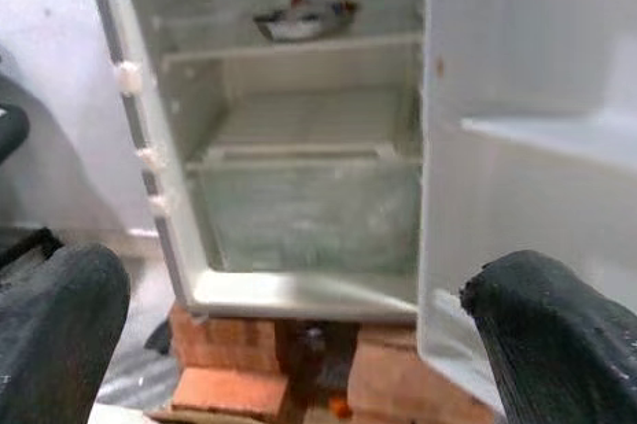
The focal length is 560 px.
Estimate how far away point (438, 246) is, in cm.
63.7
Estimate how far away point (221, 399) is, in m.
0.996
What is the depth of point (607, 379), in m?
0.066
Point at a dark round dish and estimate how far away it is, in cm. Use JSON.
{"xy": [299, 15], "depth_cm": 78.2}
